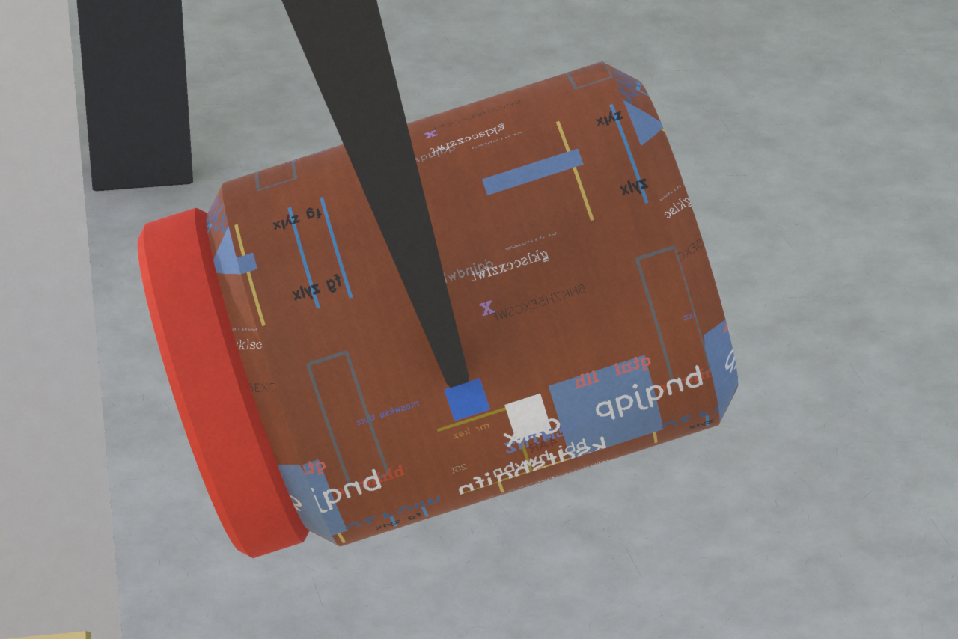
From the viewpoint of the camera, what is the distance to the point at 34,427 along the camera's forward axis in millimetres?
1312

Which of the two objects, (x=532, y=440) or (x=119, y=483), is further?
(x=119, y=483)

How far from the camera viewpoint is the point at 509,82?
140.83 inches

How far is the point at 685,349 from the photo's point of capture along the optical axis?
0.561 meters

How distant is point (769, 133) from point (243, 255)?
9.580 feet

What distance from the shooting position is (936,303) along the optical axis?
3.081m

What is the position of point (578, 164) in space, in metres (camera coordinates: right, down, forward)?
(0.020, -0.031, 0.559)

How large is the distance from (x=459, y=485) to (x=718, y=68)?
3071mm

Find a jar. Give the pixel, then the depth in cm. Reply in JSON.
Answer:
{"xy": [532, 296], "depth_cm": 55.4}

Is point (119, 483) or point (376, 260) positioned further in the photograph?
point (119, 483)

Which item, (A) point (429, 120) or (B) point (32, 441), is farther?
(B) point (32, 441)

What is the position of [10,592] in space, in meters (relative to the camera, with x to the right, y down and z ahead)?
(-0.223, 0.131, 1.355)

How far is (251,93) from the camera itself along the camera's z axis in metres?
3.554

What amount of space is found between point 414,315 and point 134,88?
2750mm

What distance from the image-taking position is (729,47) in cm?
366.5

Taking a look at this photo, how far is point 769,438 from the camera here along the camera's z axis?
2846mm

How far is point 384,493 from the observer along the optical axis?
569 millimetres

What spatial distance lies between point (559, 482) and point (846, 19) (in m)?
1.182
